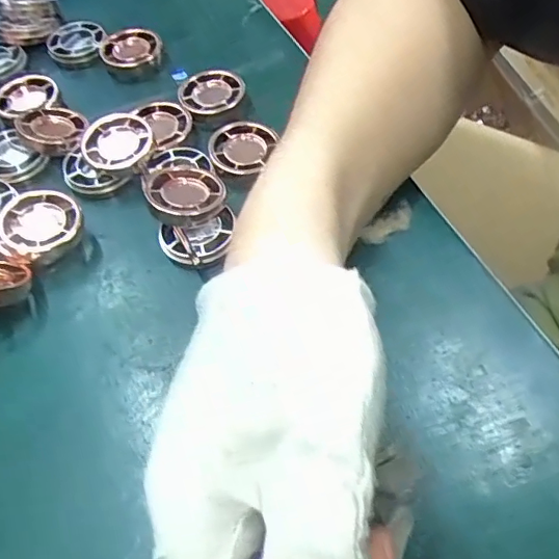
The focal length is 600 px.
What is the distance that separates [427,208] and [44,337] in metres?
0.20

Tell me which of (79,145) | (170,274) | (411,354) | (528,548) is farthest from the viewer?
(79,145)

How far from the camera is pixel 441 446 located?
23.6cm

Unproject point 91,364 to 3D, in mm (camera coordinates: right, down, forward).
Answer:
(-84, 38, 269)

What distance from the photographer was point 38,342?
27.6cm

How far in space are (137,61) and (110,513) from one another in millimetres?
272

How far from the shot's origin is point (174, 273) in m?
0.29

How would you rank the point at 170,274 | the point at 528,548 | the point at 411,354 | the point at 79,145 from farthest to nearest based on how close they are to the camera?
the point at 79,145 > the point at 170,274 > the point at 411,354 > the point at 528,548

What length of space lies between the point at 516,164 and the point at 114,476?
2.466 ft

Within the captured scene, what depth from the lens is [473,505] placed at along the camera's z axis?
0.22 m

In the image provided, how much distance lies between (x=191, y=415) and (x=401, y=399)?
0.11 metres

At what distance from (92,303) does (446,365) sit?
6.55 inches

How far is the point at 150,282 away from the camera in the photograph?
0.29m

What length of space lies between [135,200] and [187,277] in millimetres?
59

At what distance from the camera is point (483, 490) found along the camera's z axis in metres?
0.23

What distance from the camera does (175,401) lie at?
17.5 cm

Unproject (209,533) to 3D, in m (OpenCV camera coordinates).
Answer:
(-0.018, 0.066, 0.154)

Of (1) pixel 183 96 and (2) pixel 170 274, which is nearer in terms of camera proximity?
(2) pixel 170 274

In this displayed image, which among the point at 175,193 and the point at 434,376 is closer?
the point at 434,376

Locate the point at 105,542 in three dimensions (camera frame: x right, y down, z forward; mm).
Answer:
(-65, 99, 224)

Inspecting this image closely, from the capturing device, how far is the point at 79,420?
0.25m

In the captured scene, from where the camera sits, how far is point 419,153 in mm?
287

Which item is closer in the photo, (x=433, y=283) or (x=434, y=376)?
(x=434, y=376)
